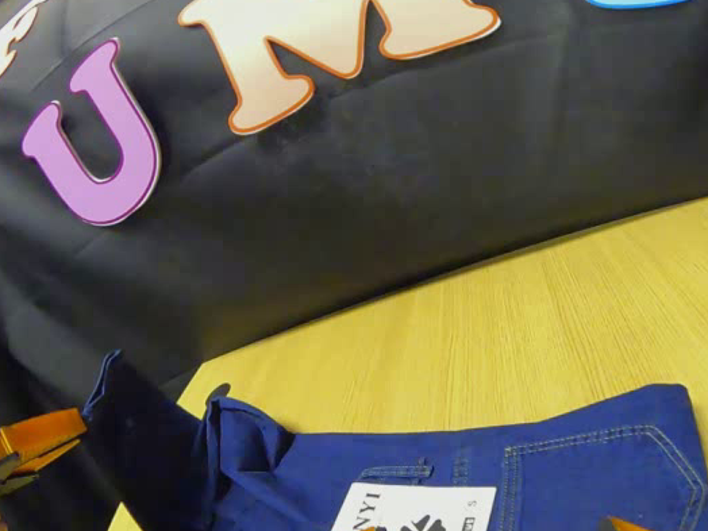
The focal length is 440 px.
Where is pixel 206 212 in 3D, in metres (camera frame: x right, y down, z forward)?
(-0.215, -0.092, 0.596)

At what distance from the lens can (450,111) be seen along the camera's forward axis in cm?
49.5

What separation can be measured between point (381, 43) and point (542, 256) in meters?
0.39

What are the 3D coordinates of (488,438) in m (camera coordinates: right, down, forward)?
(0.095, 0.143, 0.282)

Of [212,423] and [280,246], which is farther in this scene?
[280,246]

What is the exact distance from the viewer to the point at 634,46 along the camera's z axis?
1.326 feet

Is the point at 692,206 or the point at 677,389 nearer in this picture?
the point at 677,389

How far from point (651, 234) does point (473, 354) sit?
310mm

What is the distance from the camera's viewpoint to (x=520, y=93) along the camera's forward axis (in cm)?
46.8

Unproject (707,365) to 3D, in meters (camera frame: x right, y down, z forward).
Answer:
(0.280, 0.081, 0.254)

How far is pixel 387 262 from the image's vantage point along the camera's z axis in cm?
61.6

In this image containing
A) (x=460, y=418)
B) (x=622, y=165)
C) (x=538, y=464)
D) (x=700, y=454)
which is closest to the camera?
(x=700, y=454)

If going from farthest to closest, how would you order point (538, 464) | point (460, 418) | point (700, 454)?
point (460, 418), point (538, 464), point (700, 454)

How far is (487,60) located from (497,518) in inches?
20.65

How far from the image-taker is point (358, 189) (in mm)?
563

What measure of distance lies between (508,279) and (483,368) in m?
0.18

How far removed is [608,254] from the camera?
478mm

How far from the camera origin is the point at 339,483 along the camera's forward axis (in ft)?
1.08

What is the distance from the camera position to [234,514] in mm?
370

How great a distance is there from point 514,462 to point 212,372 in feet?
2.03

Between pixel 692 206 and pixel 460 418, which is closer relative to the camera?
pixel 460 418

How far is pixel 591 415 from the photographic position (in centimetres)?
23.7

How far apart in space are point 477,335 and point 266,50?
1.565 feet
